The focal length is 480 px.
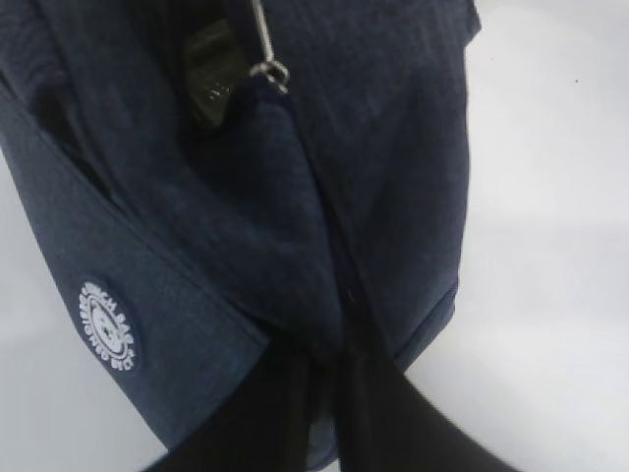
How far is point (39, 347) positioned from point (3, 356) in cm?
1.7

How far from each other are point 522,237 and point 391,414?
9.18 inches

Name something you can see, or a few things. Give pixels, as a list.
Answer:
- round white logo [109,327]

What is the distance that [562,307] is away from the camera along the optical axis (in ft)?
0.858

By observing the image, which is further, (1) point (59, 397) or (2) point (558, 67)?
(2) point (558, 67)

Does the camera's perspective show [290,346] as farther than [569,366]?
No

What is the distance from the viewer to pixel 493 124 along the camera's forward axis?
12.44 inches

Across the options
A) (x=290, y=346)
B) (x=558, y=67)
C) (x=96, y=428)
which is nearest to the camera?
(x=290, y=346)

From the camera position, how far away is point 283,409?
76 mm

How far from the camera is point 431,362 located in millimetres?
245

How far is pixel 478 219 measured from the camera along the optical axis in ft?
0.938

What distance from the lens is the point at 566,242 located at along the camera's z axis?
0.915 ft

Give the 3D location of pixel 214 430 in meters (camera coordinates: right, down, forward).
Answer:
(-0.015, 0.031, 0.071)

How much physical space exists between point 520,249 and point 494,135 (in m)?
0.079

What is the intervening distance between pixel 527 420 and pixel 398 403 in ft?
0.624

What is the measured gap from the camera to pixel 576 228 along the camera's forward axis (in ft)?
0.927

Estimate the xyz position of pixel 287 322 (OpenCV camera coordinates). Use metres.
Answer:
(-0.006, 0.022, 0.104)

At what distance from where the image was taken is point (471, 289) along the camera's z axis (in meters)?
0.265
